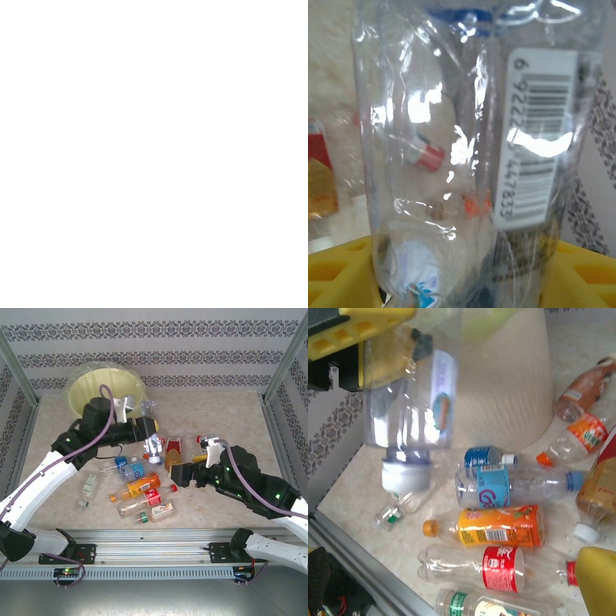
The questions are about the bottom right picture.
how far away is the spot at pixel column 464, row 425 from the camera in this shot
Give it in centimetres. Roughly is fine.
44

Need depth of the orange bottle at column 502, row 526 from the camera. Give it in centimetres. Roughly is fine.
37

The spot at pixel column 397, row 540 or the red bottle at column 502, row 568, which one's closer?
red bottle at column 502, row 568

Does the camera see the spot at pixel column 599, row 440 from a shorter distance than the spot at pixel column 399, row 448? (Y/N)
N

